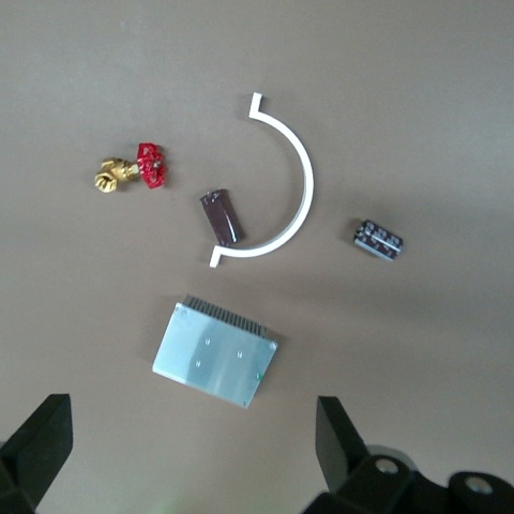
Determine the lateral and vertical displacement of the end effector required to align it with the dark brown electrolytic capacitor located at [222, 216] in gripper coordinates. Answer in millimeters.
right 13; up 86
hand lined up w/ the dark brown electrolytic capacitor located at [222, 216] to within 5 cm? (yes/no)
no
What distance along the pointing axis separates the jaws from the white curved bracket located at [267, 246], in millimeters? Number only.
323
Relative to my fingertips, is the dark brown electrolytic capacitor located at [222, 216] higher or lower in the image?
higher
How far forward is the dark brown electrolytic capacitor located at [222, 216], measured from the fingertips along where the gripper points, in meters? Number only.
0.323
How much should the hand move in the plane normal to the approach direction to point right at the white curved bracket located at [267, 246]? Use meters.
right 0.065; up 0.051
